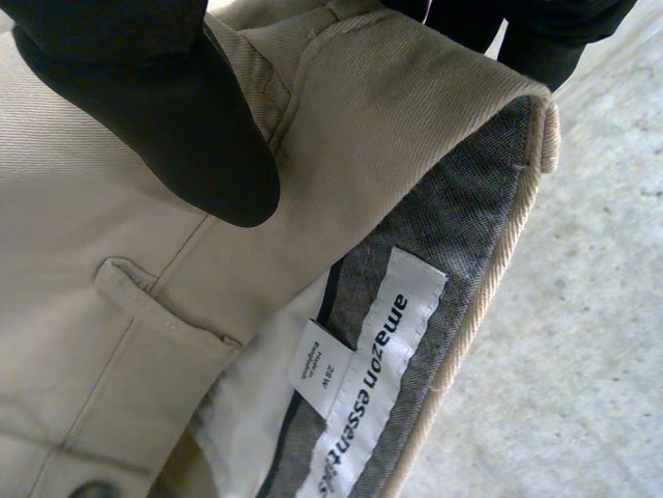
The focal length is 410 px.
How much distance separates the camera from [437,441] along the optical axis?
62.4 cm

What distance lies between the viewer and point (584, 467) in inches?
21.28

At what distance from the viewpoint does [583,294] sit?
56.8 centimetres

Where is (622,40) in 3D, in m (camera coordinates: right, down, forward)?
(0.429, -0.299, 0.590)

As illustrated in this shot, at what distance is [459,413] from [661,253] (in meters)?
0.353

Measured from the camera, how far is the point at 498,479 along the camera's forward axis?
0.581 m

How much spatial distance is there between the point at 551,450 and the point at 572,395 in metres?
0.081

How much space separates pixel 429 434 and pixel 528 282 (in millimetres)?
278

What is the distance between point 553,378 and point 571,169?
0.990ft

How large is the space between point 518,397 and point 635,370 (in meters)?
0.151

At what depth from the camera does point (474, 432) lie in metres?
0.603

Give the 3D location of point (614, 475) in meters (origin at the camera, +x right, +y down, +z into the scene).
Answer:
(0.373, 0.299, 0.526)

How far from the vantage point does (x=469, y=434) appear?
60.5 centimetres

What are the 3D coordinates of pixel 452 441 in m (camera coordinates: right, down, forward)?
(0.188, 0.296, 0.614)

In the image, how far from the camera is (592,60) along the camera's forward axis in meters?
0.604

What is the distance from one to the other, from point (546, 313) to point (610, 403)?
0.444ft

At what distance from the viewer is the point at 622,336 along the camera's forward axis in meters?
0.542

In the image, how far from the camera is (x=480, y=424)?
60.2cm
